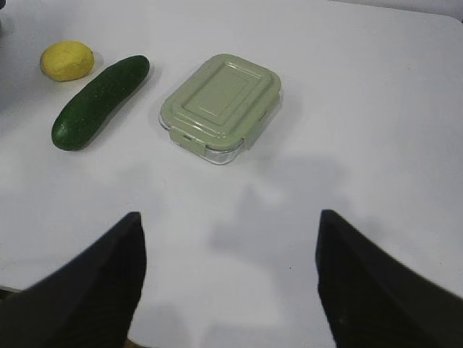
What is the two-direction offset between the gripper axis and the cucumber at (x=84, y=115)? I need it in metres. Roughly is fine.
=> left: 0.16 / down: 0.05
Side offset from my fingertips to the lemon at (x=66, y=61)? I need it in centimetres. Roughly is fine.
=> left: 21
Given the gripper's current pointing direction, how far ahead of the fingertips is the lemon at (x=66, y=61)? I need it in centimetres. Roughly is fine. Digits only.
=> 39
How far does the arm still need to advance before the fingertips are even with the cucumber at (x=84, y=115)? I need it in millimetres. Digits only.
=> 301
